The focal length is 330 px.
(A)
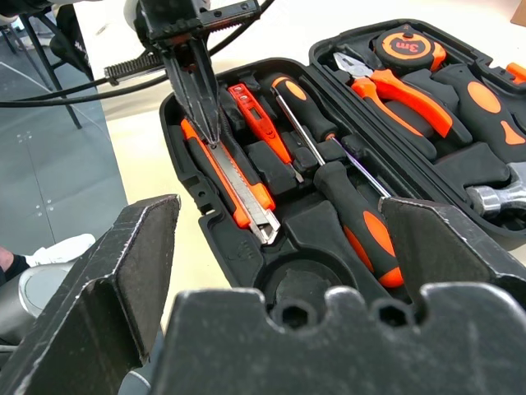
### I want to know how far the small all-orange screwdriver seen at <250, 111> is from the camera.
27.6 centimeters

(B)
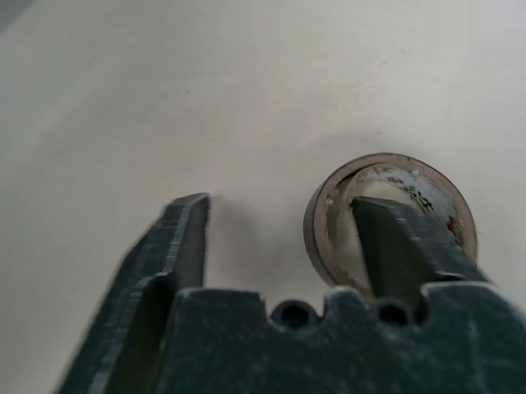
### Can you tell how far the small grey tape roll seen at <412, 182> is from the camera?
11.5 centimeters

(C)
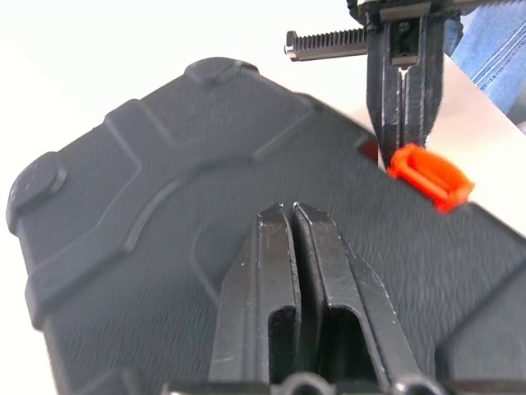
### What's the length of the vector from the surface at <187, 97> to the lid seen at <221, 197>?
7.5 centimeters

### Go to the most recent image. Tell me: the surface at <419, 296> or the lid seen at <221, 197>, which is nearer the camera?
the surface at <419, 296>

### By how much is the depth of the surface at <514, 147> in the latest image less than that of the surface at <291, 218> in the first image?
5.1 centimeters

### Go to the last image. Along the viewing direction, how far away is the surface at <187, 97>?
17.4 centimeters

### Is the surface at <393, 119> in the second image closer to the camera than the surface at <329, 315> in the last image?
no

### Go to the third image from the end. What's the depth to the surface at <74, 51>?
112.2 centimeters

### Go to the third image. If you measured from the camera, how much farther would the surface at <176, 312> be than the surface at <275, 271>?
3.7 centimeters

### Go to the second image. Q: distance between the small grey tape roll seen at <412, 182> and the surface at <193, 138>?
8.0 centimeters

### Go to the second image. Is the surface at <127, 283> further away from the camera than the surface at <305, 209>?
no

